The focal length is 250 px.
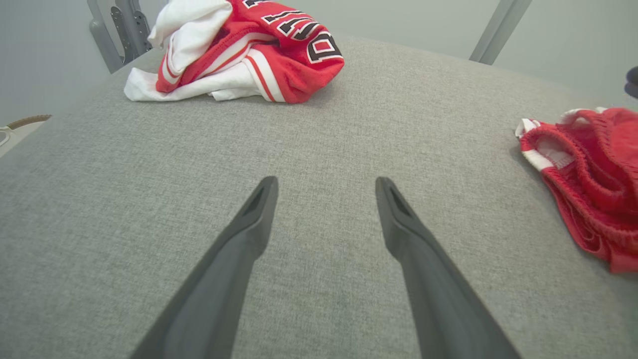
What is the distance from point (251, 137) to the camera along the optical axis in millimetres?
195

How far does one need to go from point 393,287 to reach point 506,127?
0.213 m

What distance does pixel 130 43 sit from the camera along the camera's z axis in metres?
0.737

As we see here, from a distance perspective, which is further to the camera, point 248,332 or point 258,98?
point 258,98

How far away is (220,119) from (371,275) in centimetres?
16.7

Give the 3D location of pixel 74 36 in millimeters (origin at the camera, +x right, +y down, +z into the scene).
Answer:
(-582, -322, 539)

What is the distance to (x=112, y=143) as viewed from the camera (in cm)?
17.9

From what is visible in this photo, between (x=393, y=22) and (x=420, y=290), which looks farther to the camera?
(x=393, y=22)

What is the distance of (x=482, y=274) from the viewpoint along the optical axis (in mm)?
149

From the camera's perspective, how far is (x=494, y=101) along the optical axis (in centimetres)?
27.7

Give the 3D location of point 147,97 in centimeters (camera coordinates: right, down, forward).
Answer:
(-15.0, -6.5, 20.8)

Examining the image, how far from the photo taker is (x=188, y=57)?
198 millimetres

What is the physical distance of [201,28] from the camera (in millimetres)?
201

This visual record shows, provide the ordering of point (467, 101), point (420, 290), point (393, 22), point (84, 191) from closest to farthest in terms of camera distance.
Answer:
point (420, 290), point (84, 191), point (467, 101), point (393, 22)

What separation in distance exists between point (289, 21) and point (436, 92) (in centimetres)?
17.4

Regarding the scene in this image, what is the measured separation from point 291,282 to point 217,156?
10.4 centimetres

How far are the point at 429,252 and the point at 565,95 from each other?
1.455ft

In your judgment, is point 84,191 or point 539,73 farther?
point 539,73

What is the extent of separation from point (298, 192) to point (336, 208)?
1.11 inches

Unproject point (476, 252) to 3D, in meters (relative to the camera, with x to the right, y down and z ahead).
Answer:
(0.103, 0.053, 0.157)

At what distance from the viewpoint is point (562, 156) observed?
0.190 m

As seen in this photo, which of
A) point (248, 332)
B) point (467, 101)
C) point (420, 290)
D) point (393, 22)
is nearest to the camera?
point (420, 290)

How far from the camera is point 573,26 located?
1.874 ft
